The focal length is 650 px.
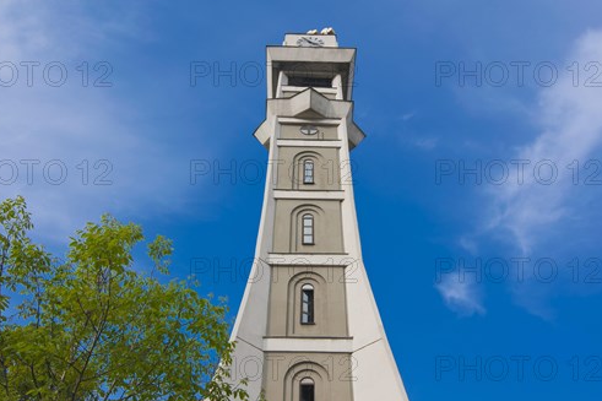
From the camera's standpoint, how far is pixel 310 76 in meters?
33.2

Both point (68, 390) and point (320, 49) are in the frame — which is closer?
point (68, 390)

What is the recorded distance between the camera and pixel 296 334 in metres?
20.6

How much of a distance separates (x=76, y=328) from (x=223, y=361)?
3.27 m

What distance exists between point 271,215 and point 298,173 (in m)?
3.00

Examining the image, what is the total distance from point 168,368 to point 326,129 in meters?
18.1

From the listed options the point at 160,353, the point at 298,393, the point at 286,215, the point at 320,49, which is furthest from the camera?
the point at 320,49

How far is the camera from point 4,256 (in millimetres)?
11946

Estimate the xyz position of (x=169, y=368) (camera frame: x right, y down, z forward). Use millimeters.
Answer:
(-2414, 3092, 11982)

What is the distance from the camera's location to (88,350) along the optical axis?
1193 centimetres

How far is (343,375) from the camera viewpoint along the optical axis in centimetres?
1948

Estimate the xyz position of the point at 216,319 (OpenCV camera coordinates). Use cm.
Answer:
(-168, 236, 1291)

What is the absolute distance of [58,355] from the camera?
37.9 feet

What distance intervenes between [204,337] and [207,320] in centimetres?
34

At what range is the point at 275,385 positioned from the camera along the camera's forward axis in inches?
755

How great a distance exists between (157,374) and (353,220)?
12698 millimetres

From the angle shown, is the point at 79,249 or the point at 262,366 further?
the point at 262,366

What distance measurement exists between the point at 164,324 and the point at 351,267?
35.4 feet

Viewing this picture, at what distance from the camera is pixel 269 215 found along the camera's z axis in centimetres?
2405

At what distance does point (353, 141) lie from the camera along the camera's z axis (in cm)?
3002

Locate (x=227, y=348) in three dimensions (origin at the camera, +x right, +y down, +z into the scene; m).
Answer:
(-1.50, 3.03, 13.27)

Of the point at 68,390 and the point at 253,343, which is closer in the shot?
the point at 68,390

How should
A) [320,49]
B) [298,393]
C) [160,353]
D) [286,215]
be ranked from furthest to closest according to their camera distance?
[320,49] → [286,215] → [298,393] → [160,353]
